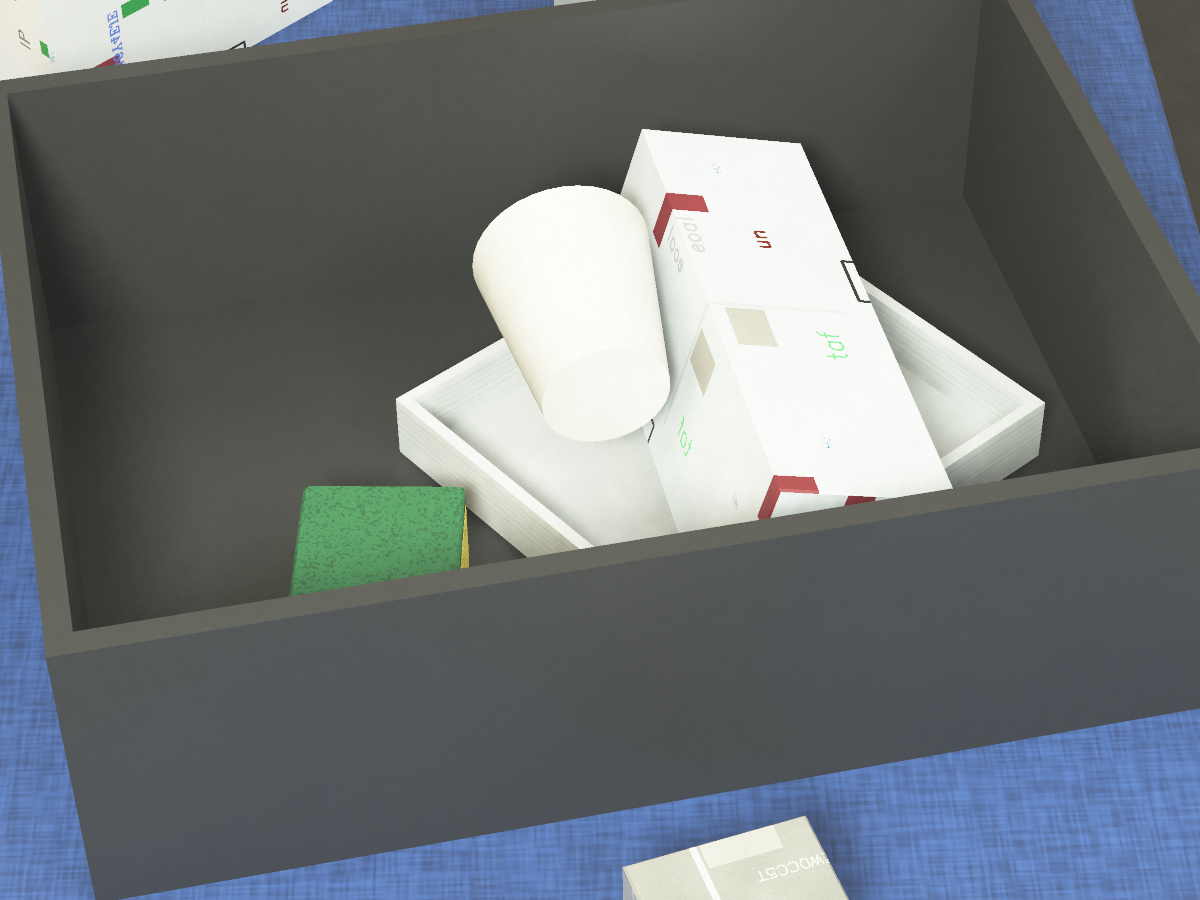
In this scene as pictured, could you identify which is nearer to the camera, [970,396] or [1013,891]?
[1013,891]

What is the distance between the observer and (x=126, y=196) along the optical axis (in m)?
1.14

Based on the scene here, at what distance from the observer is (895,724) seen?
100.0cm

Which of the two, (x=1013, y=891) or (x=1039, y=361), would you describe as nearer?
(x=1013, y=891)

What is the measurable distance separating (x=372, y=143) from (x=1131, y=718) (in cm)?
37.0

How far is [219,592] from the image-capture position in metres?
1.07

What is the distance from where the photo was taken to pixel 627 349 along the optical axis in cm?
103.9

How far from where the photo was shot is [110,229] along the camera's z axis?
1.15 m

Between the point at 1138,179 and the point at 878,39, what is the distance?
14.9cm

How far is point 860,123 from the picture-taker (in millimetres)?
1198

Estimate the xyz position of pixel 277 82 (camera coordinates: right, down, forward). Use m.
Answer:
(-0.123, -0.140, 1.122)

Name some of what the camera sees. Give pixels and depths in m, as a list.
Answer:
- cup (578, 308): 1.047 m

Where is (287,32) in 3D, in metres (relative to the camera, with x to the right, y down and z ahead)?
(-0.142, -0.189, 1.331)

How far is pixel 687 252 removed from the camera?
3.517 ft

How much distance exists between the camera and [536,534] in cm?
106.7

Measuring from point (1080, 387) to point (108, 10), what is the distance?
442 mm

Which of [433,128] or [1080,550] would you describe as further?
[433,128]

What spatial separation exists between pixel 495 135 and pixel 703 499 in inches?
7.87
